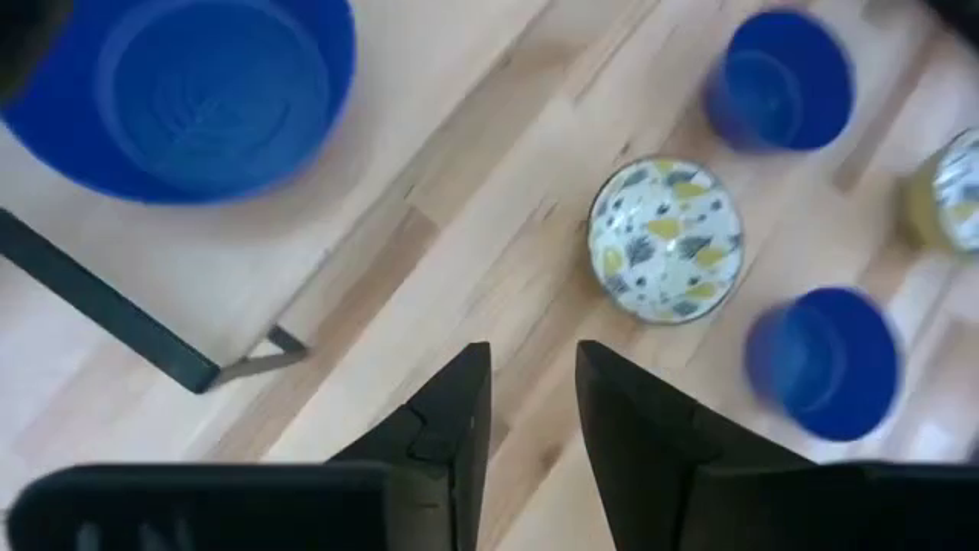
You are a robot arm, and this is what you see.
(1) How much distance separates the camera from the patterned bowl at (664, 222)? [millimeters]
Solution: Around 408 mm.
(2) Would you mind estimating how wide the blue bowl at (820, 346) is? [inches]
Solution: Around 4.7 in.
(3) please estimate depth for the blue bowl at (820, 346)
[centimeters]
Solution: Around 43.9 cm.
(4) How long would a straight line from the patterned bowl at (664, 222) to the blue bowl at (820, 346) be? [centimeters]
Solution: Around 18.8 cm.
